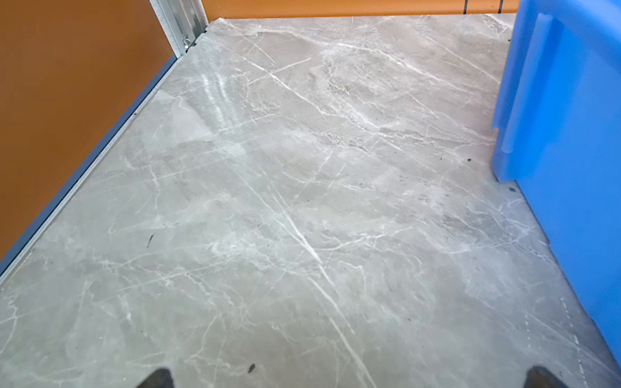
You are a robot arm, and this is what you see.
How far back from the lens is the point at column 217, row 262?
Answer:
Approx. 22.1 centimetres
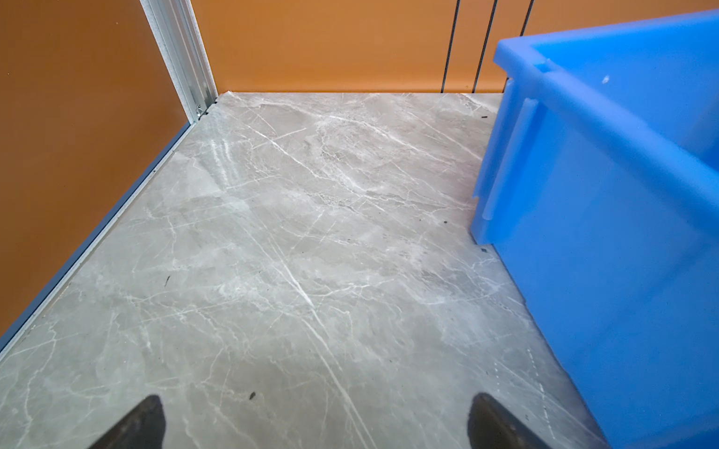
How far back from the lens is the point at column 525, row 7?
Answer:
Approx. 36.7 centimetres
